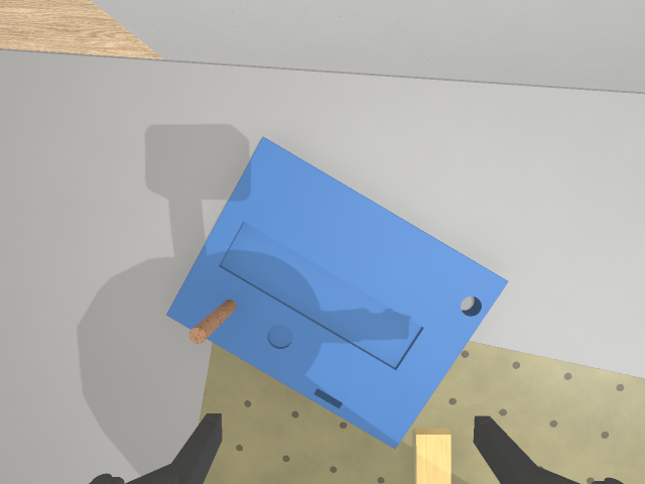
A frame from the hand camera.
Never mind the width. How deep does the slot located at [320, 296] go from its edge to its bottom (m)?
About 0.005 m.
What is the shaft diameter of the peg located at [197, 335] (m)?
About 0.010 m.
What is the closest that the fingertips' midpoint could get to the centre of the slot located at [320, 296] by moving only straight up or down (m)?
About 0.021 m.
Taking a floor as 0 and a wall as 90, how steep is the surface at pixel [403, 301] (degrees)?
About 0 degrees.
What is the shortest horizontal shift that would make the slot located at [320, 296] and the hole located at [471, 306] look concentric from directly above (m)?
About 0.111 m.
